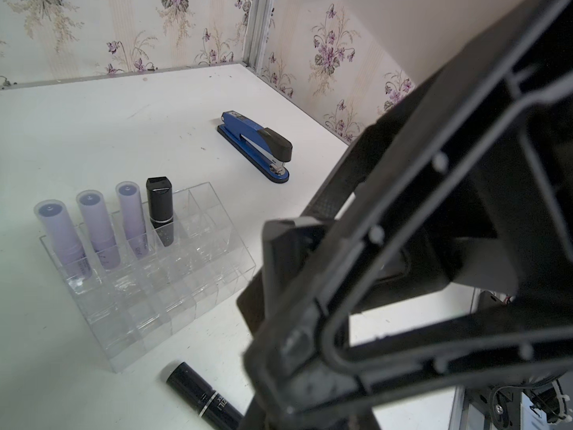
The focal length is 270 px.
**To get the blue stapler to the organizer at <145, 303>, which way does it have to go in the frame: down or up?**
down

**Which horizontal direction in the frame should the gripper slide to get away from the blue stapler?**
right

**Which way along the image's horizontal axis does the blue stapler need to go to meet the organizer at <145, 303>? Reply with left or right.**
left

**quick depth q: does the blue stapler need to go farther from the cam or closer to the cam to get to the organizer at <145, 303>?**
closer

